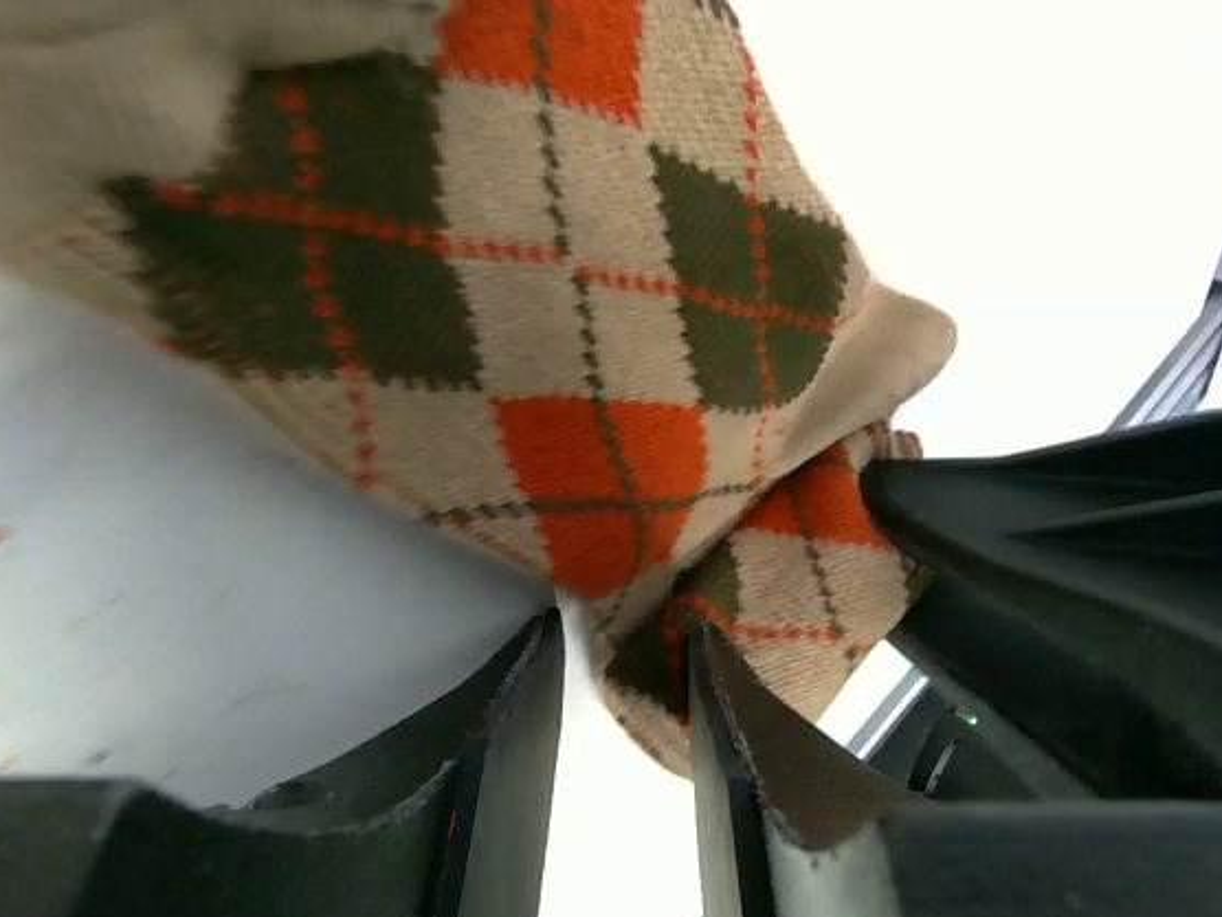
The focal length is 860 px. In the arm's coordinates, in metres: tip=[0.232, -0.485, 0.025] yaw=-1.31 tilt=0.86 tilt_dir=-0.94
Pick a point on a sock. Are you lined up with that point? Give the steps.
Sock: at (550, 286)
Spot straight below the gripper: (607, 626)
Error right in the image ≈ -0.013 m
Error up in the image ≈ 0.064 m
Image right, in the arm's axes = (cos(yaw), sin(yaw)) = (cos(-1.31), sin(-1.31)) = (0.258, -0.966)
Image up, in the arm's axes = (-sin(yaw), cos(yaw)) = (0.966, 0.258)
Move = error right × image right + error up × image up = -0.013 × (0.258, -0.966) + 0.064 × (0.966, 0.258) = (0.058, 0.029) m
Goal = tip + move = (0.232, -0.485) + (0.058, 0.029) = (0.290, -0.456) m
Distance to move = √(0.058² + 0.029²) = 0.065 m
Lined up (within 0.02 m)? 0.065 ≥ 0.02, so no
